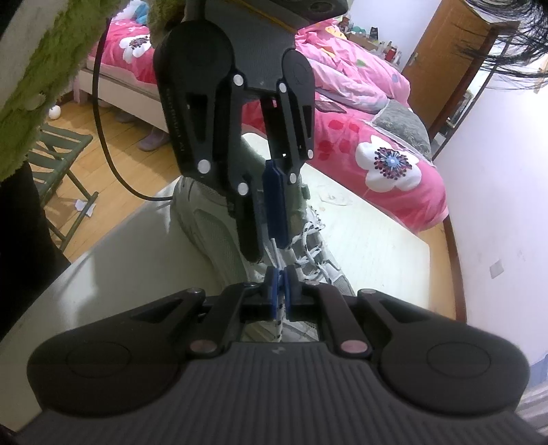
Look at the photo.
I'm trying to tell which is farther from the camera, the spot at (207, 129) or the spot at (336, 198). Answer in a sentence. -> Between the spot at (207, 129) and the spot at (336, 198), the greater distance from the camera belongs to the spot at (336, 198).
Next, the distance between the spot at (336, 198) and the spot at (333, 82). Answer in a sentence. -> Taking depth into account, the spot at (336, 198) and the spot at (333, 82) are 30.1 inches apart.
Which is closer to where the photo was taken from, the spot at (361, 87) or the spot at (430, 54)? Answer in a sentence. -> Of the spot at (361, 87) and the spot at (430, 54), the one in front from the camera's view is the spot at (361, 87).
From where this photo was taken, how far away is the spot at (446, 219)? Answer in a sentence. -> The image puts the spot at (446, 219) at a depth of 66.6 inches.
